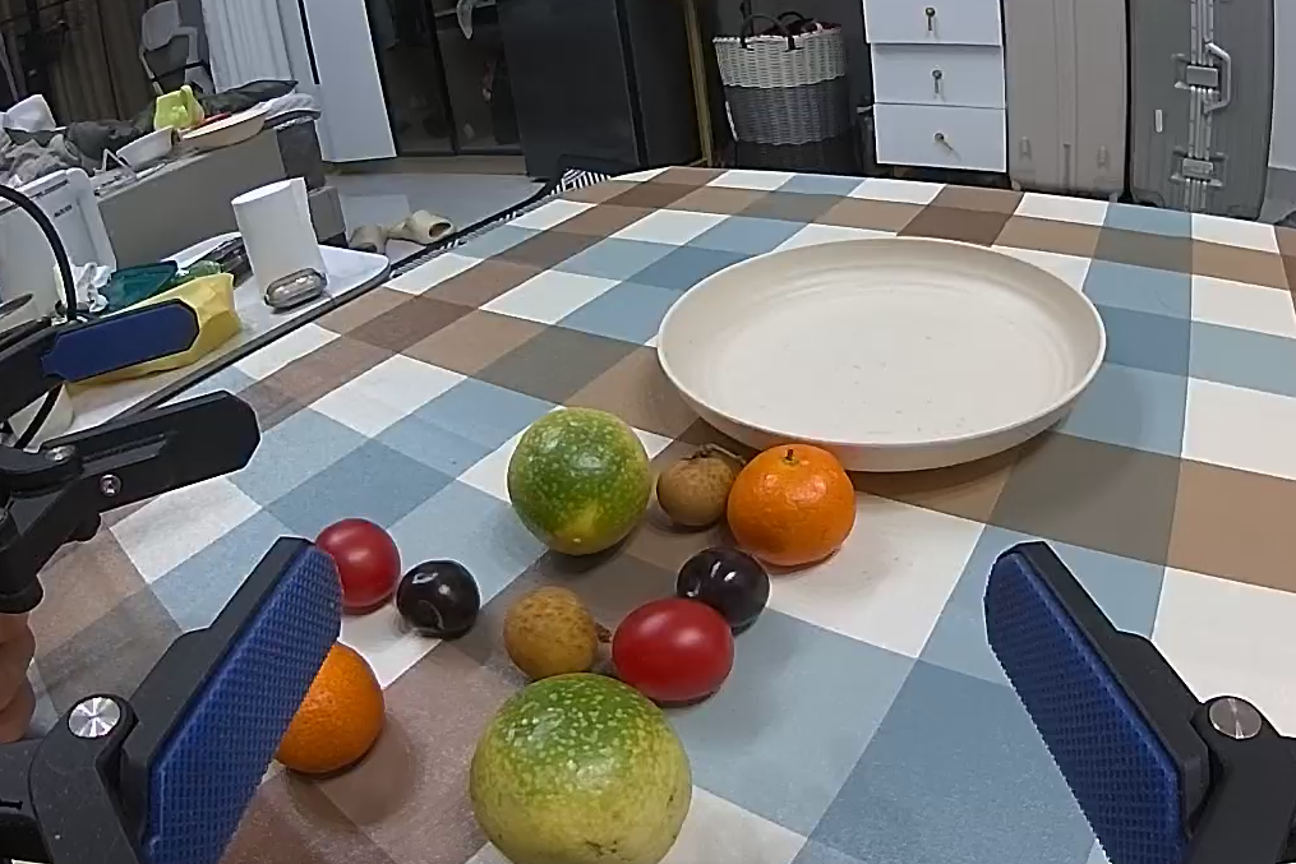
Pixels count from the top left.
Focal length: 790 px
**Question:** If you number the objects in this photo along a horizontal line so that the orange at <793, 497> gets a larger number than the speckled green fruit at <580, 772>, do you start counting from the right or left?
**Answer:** left

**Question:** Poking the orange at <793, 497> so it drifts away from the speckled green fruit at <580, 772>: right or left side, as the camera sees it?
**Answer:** left

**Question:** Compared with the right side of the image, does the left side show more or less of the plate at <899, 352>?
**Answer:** less

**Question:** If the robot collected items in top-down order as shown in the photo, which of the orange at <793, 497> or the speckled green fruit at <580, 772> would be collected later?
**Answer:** the speckled green fruit

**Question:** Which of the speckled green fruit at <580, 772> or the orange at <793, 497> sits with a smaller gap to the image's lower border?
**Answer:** the speckled green fruit

